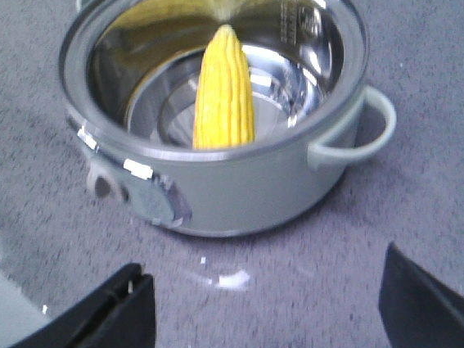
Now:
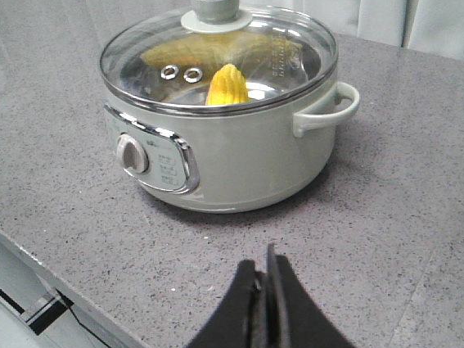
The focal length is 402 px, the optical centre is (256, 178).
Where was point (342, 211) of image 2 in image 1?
[360, 226]
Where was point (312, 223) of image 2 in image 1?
[324, 243]
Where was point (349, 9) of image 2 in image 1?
out of view
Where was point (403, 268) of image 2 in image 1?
hidden
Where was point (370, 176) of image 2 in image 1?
[395, 176]
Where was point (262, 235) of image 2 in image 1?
[267, 257]
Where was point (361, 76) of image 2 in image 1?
[390, 22]
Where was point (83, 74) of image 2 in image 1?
[52, 15]
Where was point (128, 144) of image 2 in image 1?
[100, 178]
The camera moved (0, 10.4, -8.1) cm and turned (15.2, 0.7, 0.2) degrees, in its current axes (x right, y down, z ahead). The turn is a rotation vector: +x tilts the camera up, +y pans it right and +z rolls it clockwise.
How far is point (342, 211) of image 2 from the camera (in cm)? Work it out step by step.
Same point in image 1: (360, 226)
Lens distortion: small
Corrected for the turn = (360, 226) rotated by (-15.2, -0.7, -0.2) degrees = (362, 340)
Shift in y = 340 − 211 = 129 px
Pixels from centre = 340 − 178 = 162 px
Depth = (focal length × move down − pixels from centre × move ahead) / shift = (402 × 10.4 − 162 × (-8.1)) / 129 = (4180.8 − (-1312.2)) / 129 = 5493 / 129 = 42.6 cm
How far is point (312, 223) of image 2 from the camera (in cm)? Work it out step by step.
Same point in image 1: (324, 243)
Lens distortion: small
Corrected for the turn = (324, 243) rotated by (-15.2, -0.7, -0.2) degrees = (325, 360)
Shift in y = 360 − 223 = 137 px
Pixels from centre = 360 − 178 = 182 px
Depth = (focal length × move down − pixels from centre × move ahead) / shift = (402 × 10.4 − 182 × (-8.1)) / 137 = (4180.8 − (-1474.2)) / 137 = 5655 / 137 = 41.3 cm
